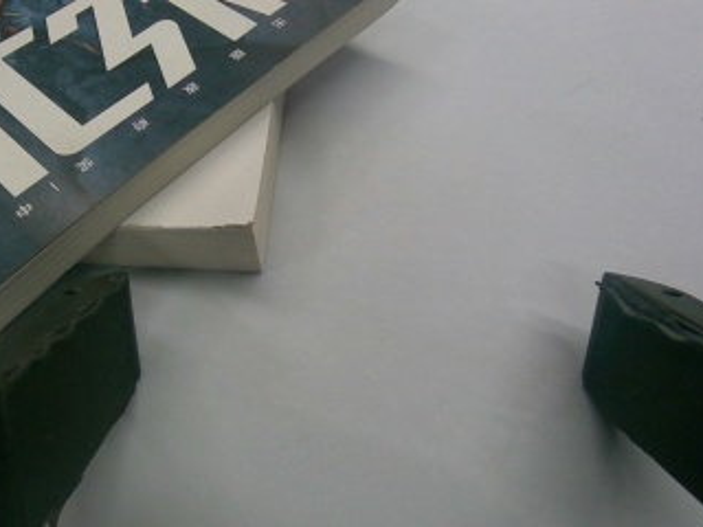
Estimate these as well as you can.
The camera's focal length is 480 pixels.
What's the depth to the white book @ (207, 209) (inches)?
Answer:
3.6 in
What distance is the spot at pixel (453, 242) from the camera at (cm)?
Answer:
11.3 cm
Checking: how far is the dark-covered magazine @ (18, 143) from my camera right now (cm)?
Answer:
8.8 cm
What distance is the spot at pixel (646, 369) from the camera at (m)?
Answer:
0.074 m
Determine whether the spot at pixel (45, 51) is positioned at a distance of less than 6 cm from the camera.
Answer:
no
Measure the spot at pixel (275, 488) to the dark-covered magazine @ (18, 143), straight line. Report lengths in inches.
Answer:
3.2 in
